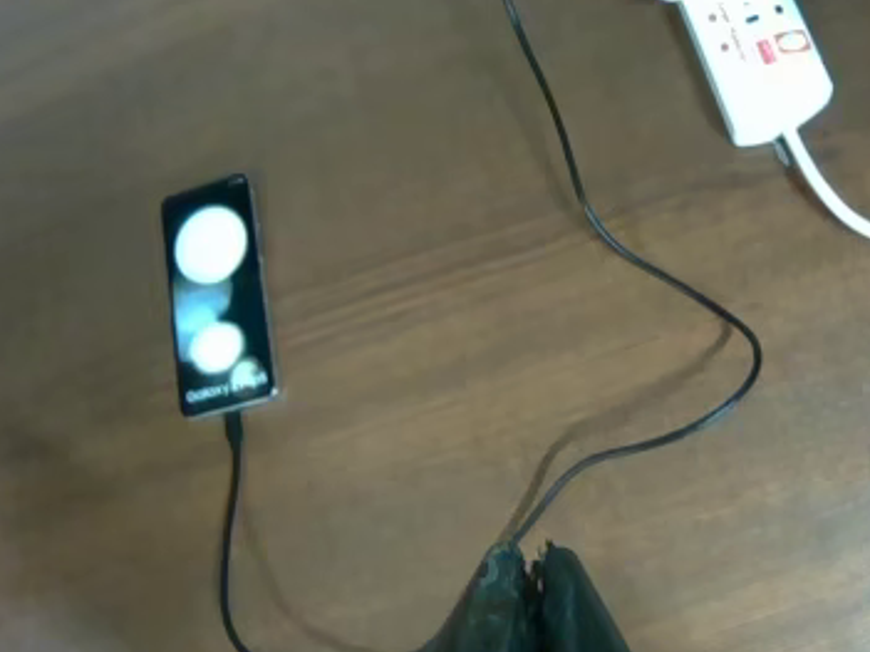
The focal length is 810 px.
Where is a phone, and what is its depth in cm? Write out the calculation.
Position in the image: (229, 380)
Endpoints: (201, 186), (231, 410)
Span in pixels = √((231 - 201)² + (410 - 186)²) = 226 px
Physical span ≈ 16.5 cm
Depth = focal length · physical span / span in pixels = 810 · 16.5 / 226 = 59.1 cm
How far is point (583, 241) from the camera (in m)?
0.521
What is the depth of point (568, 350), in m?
0.505
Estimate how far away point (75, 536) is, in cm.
54.1
